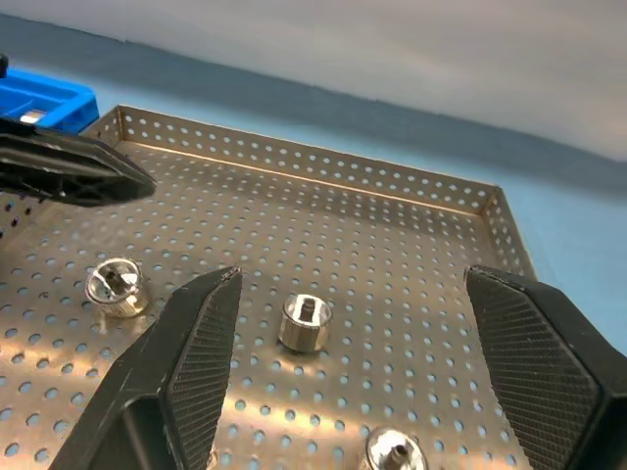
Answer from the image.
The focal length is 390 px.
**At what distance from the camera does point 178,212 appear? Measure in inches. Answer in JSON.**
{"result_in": 14.0}

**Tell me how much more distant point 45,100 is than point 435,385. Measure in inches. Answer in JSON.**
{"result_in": 4.2}

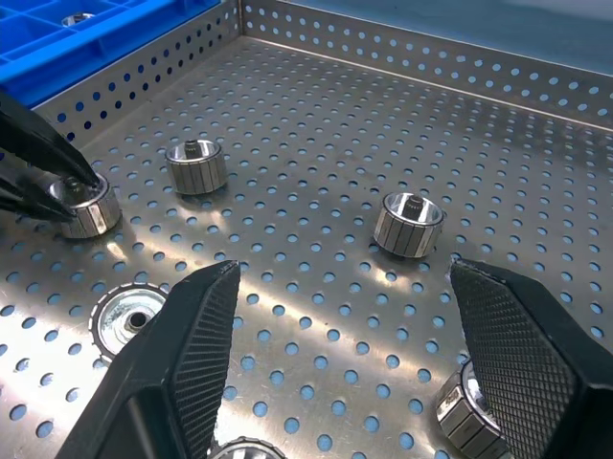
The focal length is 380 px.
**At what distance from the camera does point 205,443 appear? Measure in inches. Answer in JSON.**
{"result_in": 2.8}

